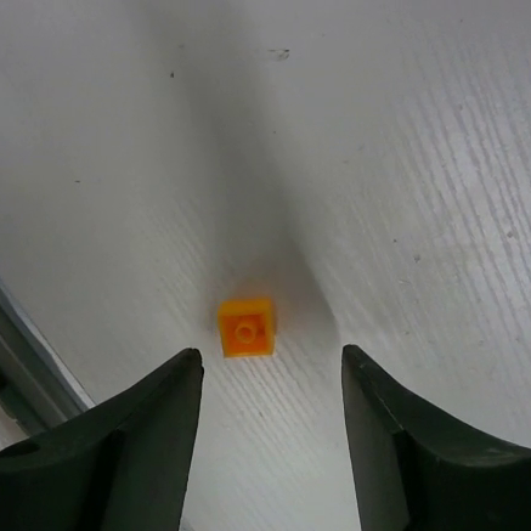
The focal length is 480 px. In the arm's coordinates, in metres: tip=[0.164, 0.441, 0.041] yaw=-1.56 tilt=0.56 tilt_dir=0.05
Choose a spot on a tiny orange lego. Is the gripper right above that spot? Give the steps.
Tiny orange lego: at (247, 327)
Spot straight below the gripper: (271, 353)
Gap right in the image: about -0.007 m
Gap up in the image: about 0.009 m
Image right, in the arm's axes = (cos(yaw), sin(yaw)) = (cos(-1.56), sin(-1.56)) = (0.011, -1.000)
Image up, in the arm's axes = (-sin(yaw), cos(yaw)) = (1.000, 0.011)
Move = gap right * image right + gap up * image up = -0.007 * (0.011, -1.000) + 0.009 * (1.000, 0.011) = (0.009, 0.007) m
Goal = tip + move = (0.164, 0.441) + (0.009, 0.007) = (0.173, 0.448) m
Length of the move = sqrt(0.009^2 + 0.007^2) = 0.011 m
Lined up (within 0.02 m)? 0.011 < 0.02, so yes
